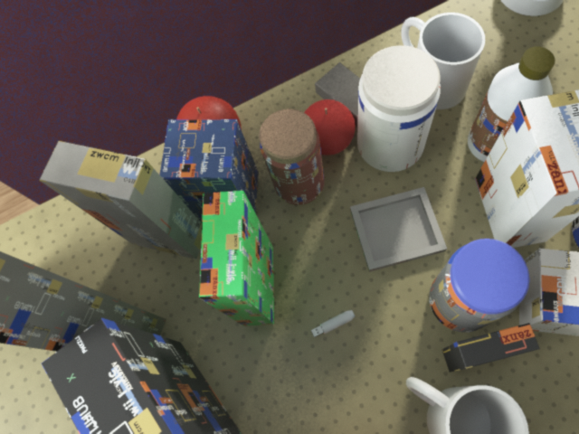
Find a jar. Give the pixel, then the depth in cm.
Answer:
(479, 286), 41.2 cm

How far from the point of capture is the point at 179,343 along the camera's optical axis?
21.50 inches

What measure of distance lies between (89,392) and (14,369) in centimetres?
26.8

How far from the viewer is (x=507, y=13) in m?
0.660

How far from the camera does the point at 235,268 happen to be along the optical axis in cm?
39.7

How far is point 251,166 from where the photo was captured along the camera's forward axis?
57.6 cm

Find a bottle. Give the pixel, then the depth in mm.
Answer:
(507,96), 477 mm

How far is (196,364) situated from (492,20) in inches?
23.71

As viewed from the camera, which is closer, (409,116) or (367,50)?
(409,116)

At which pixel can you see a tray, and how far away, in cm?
(397, 229), 56.7 cm

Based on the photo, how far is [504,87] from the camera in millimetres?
479

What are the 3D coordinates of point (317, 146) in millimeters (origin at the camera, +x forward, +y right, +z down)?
(501, 29, -75)

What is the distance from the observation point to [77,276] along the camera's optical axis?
0.599 meters

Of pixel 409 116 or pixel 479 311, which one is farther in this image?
pixel 409 116

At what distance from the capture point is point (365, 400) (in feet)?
1.667

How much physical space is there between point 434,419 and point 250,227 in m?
0.253

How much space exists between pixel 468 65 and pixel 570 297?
27.7cm

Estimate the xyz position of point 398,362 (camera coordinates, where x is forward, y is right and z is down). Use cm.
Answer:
(51.7, 11.9, 15.9)

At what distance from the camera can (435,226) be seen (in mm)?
554
